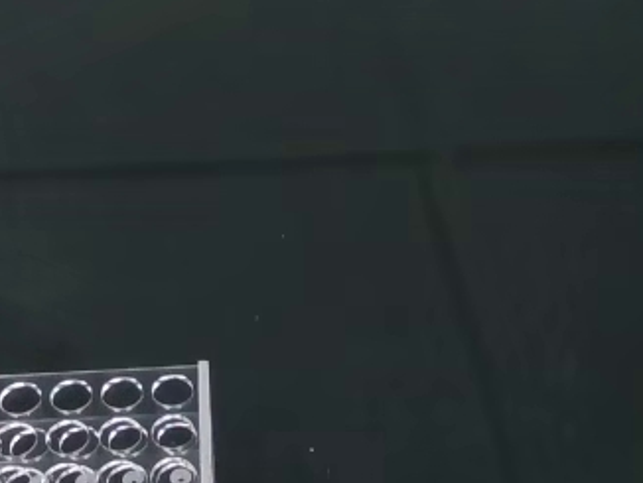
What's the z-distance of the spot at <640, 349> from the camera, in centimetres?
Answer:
68.6cm.
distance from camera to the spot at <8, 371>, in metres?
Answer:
0.657m.
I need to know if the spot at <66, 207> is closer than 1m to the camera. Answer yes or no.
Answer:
Yes.
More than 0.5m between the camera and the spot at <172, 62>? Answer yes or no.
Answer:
Yes.
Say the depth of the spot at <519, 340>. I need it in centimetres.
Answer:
68.8cm.
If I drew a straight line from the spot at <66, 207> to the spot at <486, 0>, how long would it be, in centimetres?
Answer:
39.2cm.
